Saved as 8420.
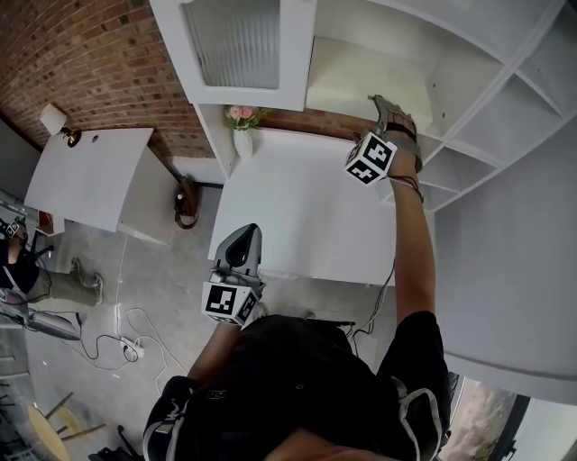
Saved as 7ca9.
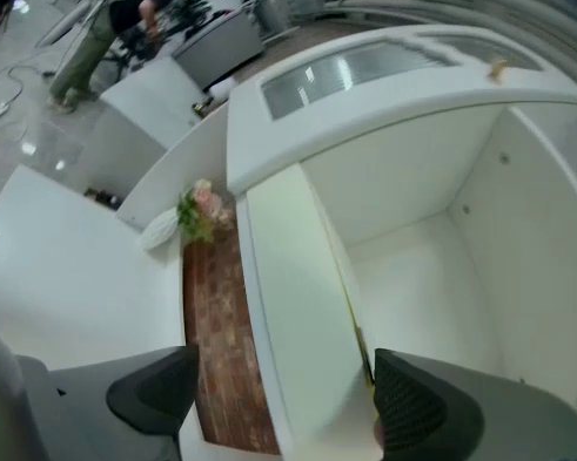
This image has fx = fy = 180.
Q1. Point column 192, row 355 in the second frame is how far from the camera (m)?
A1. 0.063 m

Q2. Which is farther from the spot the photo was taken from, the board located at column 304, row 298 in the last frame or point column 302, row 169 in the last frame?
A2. point column 302, row 169 in the last frame

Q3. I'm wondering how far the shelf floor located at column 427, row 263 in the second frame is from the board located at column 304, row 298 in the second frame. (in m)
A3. 0.304 m

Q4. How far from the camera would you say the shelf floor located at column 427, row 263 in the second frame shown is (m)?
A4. 0.280 m

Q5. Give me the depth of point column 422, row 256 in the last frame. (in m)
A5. 0.289 m

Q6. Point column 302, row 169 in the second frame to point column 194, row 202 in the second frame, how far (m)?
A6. 0.372 m

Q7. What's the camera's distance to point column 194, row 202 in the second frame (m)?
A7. 0.426 m

